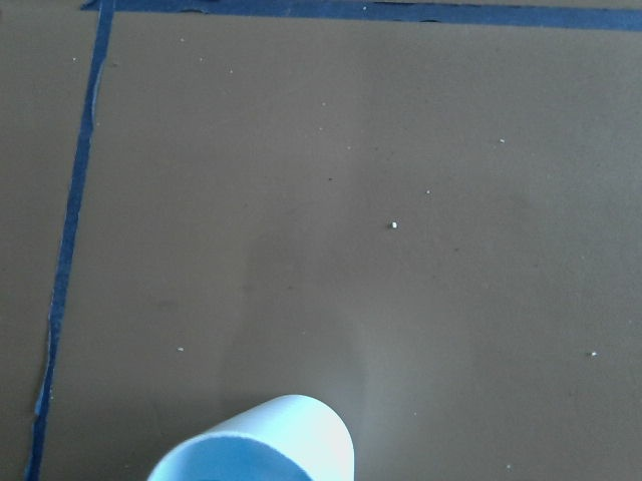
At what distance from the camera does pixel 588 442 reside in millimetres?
212

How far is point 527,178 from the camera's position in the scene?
0.22 meters

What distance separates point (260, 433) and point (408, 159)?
0.14m

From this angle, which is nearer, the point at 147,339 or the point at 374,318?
the point at 374,318

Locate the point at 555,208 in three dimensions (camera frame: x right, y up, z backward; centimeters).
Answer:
(11.0, 1.4, -21.9)

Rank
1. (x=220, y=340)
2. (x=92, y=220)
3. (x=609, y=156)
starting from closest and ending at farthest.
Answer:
(x=609, y=156), (x=220, y=340), (x=92, y=220)

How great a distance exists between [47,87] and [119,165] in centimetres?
7.3

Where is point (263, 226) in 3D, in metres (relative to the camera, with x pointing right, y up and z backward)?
(-0.032, 0.006, -0.250)

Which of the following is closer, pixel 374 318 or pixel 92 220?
pixel 374 318

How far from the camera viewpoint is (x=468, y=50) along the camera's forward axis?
0.757 feet

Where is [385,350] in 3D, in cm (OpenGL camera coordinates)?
(3.2, -5.6, -23.3)

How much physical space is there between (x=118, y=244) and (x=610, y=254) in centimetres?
25.7

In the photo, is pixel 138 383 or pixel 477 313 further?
pixel 138 383

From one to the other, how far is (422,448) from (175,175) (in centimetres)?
19.5

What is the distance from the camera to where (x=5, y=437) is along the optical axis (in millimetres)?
280

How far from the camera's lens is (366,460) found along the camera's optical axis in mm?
233

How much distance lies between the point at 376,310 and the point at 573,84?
0.471 ft

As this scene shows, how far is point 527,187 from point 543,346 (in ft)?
0.25

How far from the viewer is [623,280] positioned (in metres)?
0.21

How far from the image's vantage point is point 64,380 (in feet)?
0.89

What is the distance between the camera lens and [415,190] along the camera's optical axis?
0.23 meters

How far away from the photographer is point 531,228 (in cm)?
22.1

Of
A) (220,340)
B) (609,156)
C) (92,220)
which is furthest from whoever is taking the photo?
(92,220)
